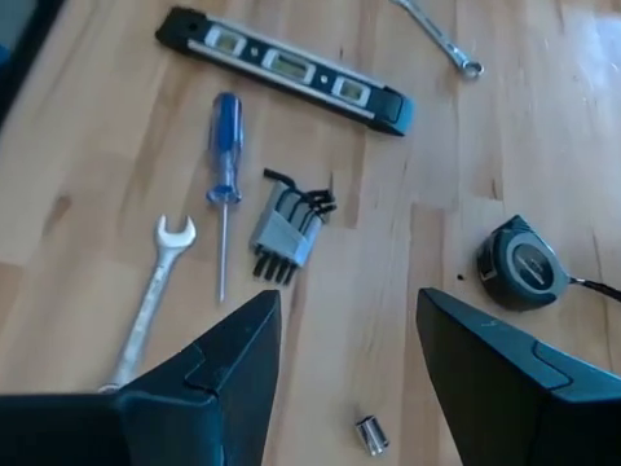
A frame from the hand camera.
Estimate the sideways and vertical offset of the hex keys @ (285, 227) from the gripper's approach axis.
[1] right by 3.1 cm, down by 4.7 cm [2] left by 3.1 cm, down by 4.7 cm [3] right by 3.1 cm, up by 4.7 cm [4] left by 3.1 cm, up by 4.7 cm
2
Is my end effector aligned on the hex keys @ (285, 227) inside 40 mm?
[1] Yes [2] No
2
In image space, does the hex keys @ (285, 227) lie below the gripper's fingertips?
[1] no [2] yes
1
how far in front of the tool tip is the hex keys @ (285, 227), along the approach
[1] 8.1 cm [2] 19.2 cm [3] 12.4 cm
2
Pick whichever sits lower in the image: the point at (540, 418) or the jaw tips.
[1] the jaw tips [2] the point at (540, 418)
2
